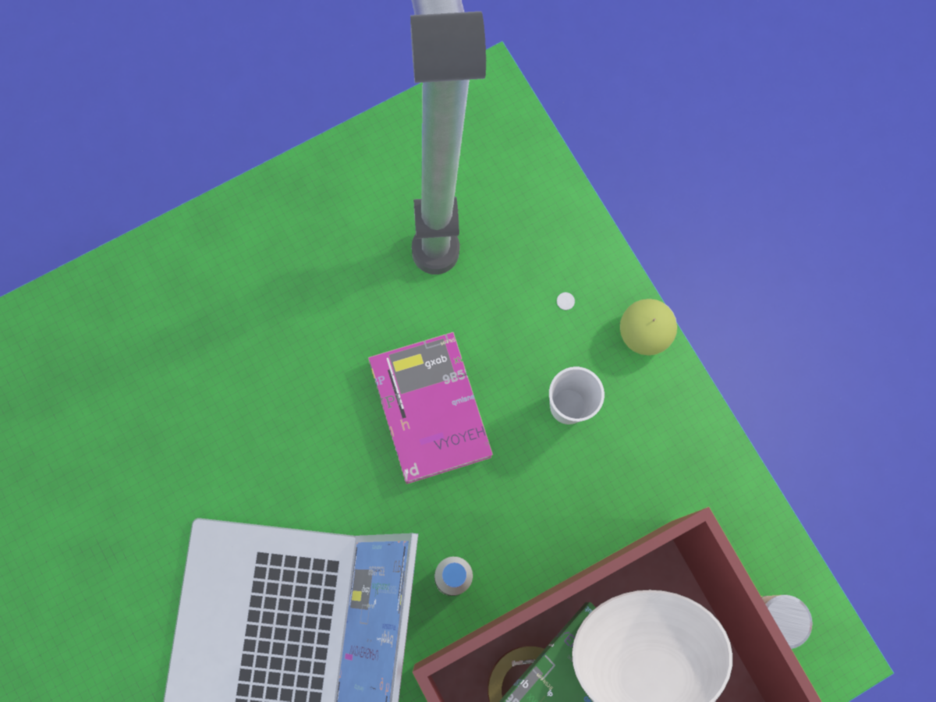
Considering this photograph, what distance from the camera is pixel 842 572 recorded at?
2.538 metres

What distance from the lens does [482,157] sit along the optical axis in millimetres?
1724

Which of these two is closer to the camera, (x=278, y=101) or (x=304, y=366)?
(x=304, y=366)

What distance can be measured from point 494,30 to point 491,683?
1.765 meters

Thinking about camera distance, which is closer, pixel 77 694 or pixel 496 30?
pixel 77 694

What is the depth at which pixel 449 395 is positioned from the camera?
161.3 centimetres

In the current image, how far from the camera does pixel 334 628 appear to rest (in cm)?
155.9

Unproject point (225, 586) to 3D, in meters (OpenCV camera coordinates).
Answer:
(-0.323, 0.315, 1.566)

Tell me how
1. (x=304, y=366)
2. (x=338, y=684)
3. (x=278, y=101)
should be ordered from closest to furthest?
(x=338, y=684) → (x=304, y=366) → (x=278, y=101)

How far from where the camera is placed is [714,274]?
8.779 feet

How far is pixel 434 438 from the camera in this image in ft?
5.248

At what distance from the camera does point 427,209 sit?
4.683ft

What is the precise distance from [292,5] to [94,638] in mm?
1722

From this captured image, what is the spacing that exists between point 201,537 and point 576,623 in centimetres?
52.1

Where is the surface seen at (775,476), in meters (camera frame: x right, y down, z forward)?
(0.676, 0.277, 2.579)

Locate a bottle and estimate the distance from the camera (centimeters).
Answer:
(453, 576), 145.7 centimeters

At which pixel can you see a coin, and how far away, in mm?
[565,301], 1678 mm

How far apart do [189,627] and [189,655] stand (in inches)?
1.42

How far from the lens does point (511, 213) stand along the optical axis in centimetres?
170.6
